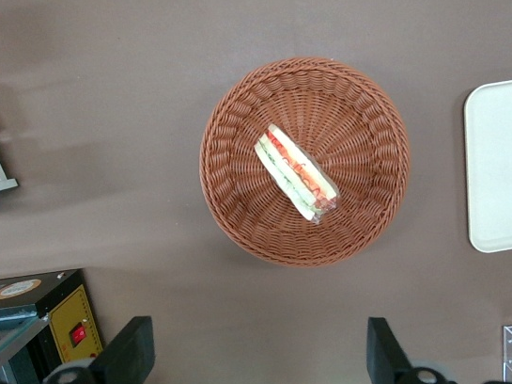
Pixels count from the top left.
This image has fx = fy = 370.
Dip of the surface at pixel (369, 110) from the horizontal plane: 63°
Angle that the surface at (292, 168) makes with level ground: 40°
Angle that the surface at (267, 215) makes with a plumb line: 89°
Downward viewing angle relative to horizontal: 77°
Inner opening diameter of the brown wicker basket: 27 cm
